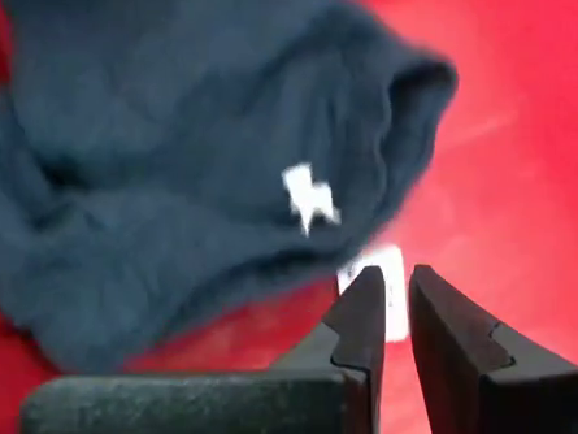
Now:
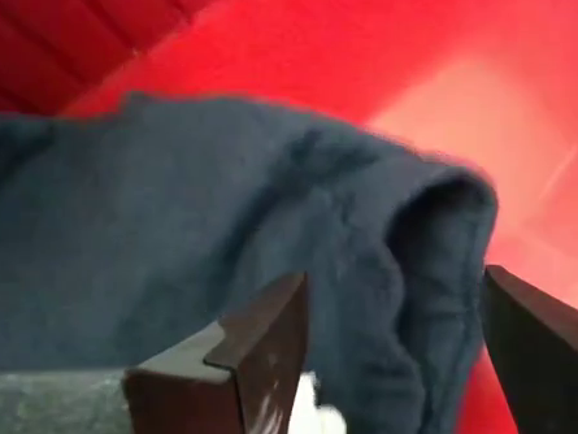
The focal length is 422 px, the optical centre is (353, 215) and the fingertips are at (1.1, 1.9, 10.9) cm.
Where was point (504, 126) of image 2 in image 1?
[459, 47]
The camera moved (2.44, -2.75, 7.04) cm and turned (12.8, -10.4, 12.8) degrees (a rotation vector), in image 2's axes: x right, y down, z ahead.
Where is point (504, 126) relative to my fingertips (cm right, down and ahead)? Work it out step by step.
In image 1: (459, 47)
Lens distortion: small, but there's too little parallax to triangulate reliably
Estimated depth ≈ 22.2 cm
Right of the camera = (x - centre x) * depth / focal length = (504 - 353) * 22.2 / 422 = 7.9 cm
Down from the camera = (y - centre y) * depth / focal length = (126 - 215) * 22.2 / 422 = -4.7 cm
From the fingertips = (right, down, depth) - fingertips = (7.9, -4.7, 22.2) - (1.1, 1.9, 10.9) = (6.8, -6.6, 11.3) cm
Between the fingers? no
